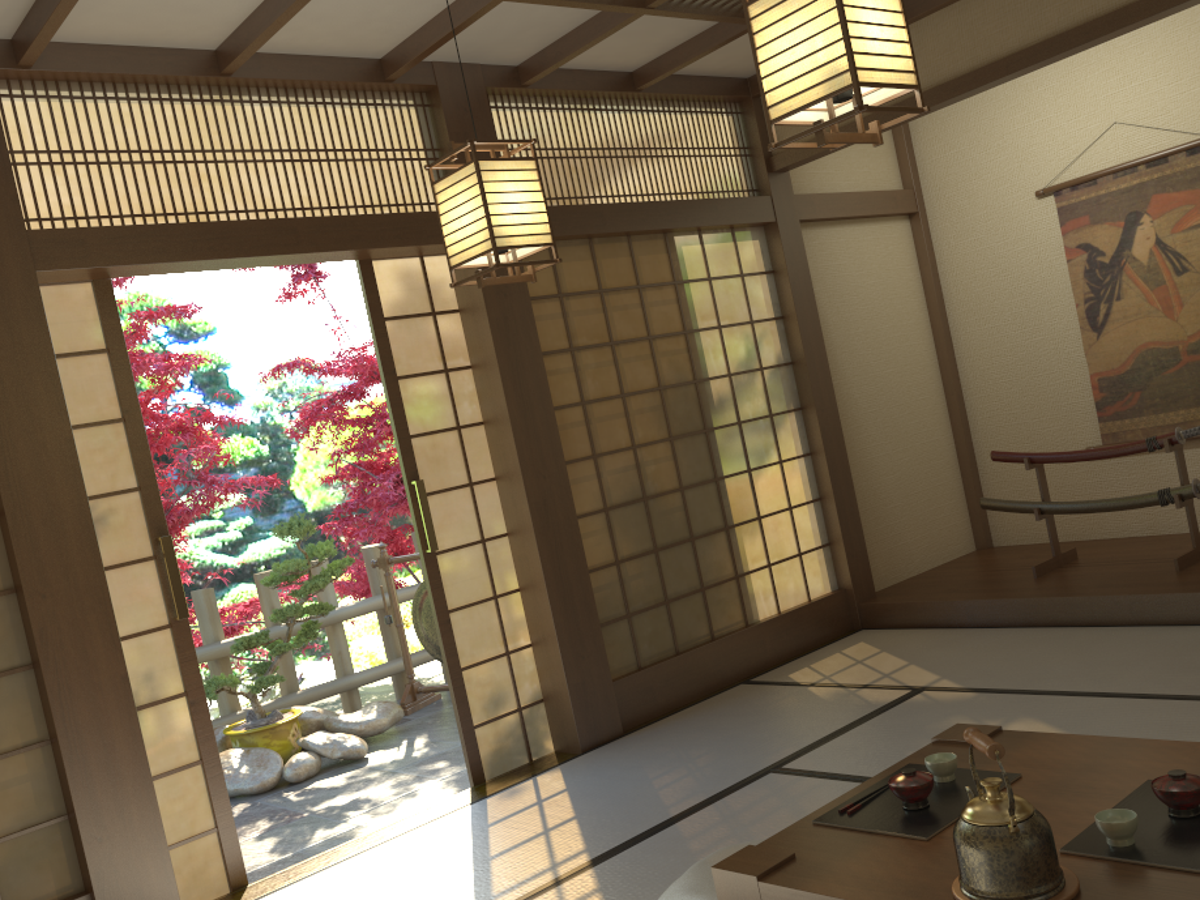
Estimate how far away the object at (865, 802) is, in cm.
271.2
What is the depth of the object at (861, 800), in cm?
272.6
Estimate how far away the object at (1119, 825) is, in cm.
220.8
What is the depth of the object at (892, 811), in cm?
266.2
